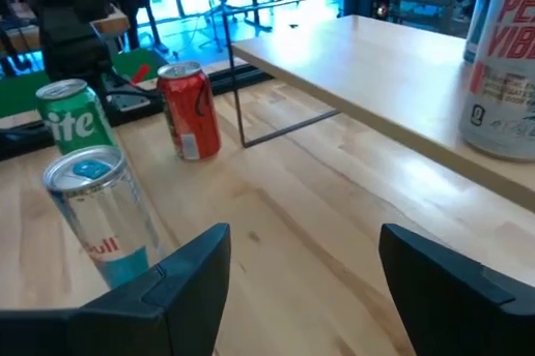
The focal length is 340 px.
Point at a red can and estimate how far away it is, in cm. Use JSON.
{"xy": [188, 108], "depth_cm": 41.7}
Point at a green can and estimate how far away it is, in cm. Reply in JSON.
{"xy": [74, 116], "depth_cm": 38.4}
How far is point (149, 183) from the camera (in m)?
0.439
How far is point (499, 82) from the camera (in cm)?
16.5
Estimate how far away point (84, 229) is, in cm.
23.3
